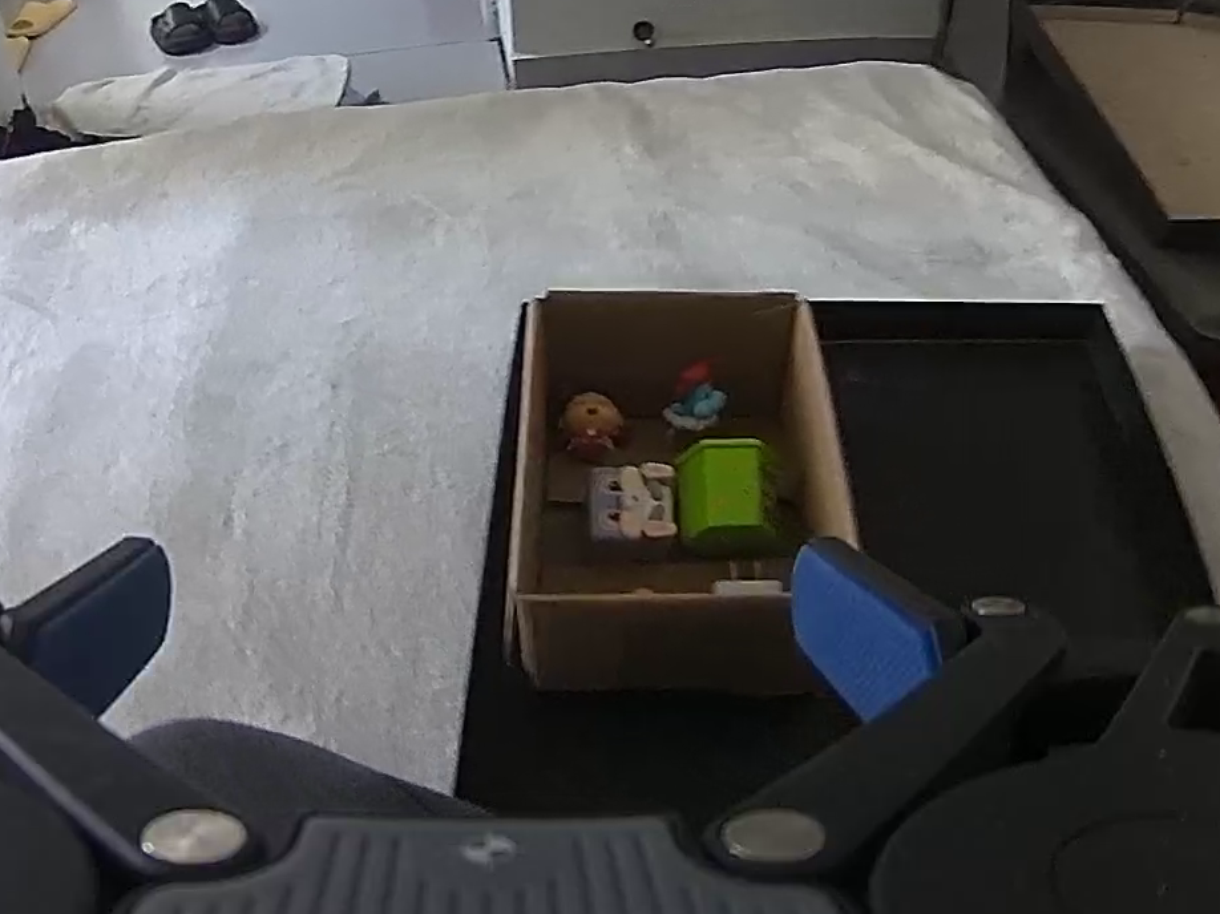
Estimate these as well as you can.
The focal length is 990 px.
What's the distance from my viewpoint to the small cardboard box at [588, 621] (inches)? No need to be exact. 16
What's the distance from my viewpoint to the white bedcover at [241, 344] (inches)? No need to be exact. 27
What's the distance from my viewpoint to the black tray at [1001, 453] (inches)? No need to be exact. 21
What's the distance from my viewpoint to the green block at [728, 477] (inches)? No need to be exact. 19
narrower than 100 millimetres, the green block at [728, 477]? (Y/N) Y.
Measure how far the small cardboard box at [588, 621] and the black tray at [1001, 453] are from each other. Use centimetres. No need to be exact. 31
